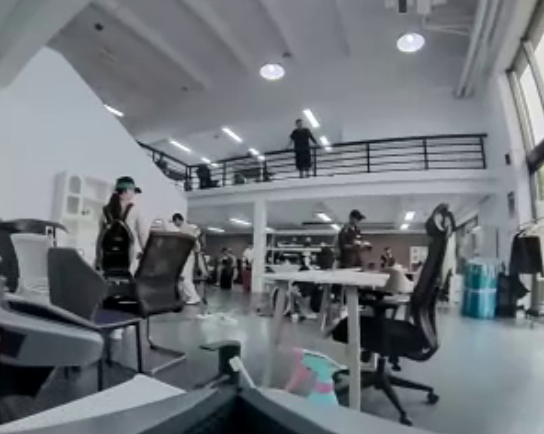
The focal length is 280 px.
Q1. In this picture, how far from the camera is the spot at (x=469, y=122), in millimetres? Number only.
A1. 5397

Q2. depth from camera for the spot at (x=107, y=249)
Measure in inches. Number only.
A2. 89.9

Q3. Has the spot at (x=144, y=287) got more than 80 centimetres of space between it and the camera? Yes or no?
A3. Yes

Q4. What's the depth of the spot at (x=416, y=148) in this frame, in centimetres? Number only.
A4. 581.9

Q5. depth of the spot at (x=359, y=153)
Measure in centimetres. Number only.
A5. 641.7

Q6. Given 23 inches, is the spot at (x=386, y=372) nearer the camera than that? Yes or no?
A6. No

